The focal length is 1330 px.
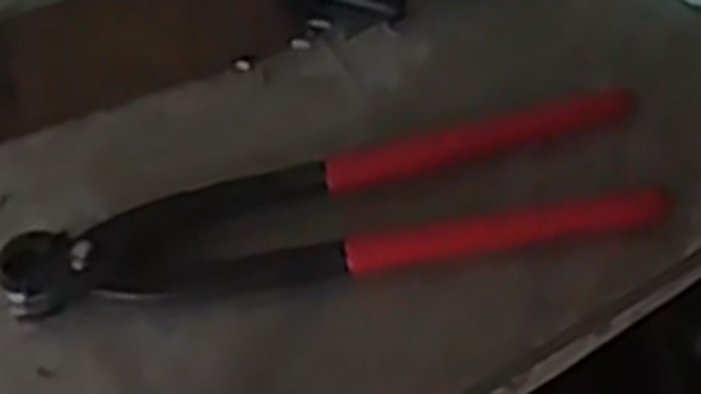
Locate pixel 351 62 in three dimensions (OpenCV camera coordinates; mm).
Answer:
(1, -47, 468)

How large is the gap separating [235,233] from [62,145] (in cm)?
8.3

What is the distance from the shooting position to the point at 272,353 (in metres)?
0.397

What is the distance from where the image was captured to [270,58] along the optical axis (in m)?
0.474

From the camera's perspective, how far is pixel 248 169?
0.449 metres

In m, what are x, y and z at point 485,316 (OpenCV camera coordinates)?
(0.040, 0.036, 0.395)

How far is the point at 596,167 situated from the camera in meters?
0.423

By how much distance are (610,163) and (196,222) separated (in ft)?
0.431

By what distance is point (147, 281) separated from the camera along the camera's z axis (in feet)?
1.351

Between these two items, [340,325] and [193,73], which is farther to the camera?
[193,73]

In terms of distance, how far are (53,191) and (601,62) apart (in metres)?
0.188

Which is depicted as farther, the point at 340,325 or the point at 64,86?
the point at 64,86

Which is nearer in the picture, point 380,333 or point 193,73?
point 380,333

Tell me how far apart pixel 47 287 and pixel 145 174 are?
5.8 centimetres

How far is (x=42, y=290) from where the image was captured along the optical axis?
16.24 inches

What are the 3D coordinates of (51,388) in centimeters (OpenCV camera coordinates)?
(-8.6, 5.6, 40.4)

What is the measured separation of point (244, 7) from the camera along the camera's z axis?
1.547ft

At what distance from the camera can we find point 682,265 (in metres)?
0.410

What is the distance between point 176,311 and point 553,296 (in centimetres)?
11.2

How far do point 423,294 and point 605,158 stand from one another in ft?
0.253

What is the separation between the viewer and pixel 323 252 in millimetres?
409
